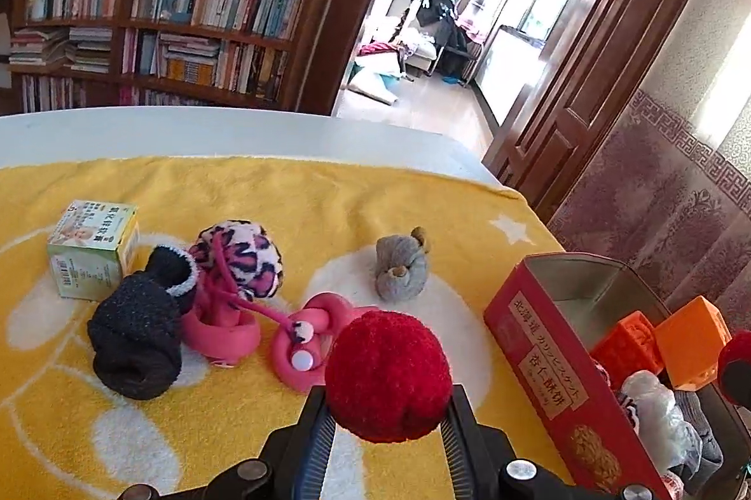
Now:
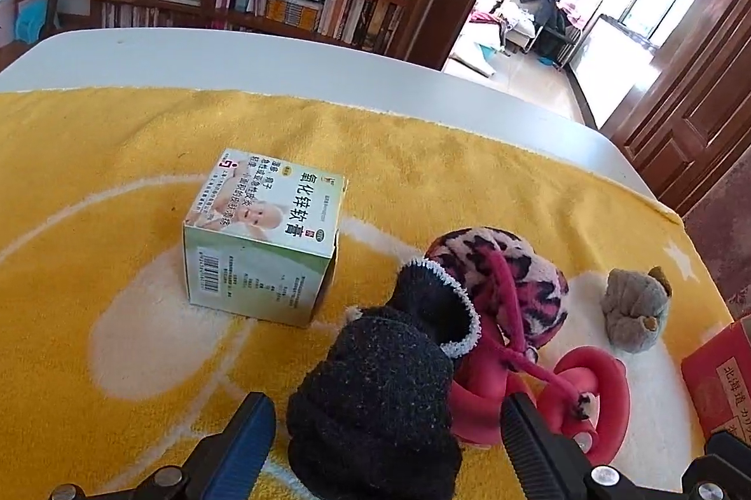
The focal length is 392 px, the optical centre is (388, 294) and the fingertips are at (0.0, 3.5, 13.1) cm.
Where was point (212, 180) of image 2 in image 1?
[62, 218]
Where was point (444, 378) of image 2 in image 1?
[165, 305]
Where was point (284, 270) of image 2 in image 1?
[97, 263]
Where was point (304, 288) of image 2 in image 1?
[110, 273]
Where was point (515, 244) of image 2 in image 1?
[238, 225]
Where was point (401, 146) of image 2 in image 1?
[217, 179]
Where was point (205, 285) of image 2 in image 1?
[64, 281]
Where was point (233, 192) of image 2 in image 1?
[72, 223]
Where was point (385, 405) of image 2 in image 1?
[119, 313]
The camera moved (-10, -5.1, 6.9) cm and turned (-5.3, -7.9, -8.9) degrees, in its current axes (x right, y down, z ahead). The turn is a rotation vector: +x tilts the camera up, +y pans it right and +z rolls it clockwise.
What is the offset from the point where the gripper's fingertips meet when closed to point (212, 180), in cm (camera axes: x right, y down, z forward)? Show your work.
Match in image 1: (62, 218)
Lens distortion: too large to triangulate
Estimated depth: about 12.3 cm
Right of the camera: about -6.2 cm
Down from the camera: about -4.0 cm
From the fingertips = (right, down, depth) - fingertips = (-6.2, -4.0, 12.3) - (0.0, 3.5, 13.1) = (-6.2, -7.5, -0.8) cm
Between the fingers? no
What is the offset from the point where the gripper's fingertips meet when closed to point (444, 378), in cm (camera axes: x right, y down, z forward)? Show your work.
Match in image 1: (165, 305)
Lens distortion: too large to triangulate
Estimated depth: about 11.2 cm
Right of the camera = (x - centre x) * depth / focal length = (444 - 388) * 11.2 / 392 = 1.6 cm
Down from the camera = (y - centre y) * depth / focal length = (378 - 294) * 11.2 / 392 = 2.4 cm
From the fingertips = (right, down, depth) - fingertips = (1.6, 2.4, 11.2) - (0.0, 3.5, 13.1) = (1.6, -1.1, -1.9) cm
Between the fingers? maybe
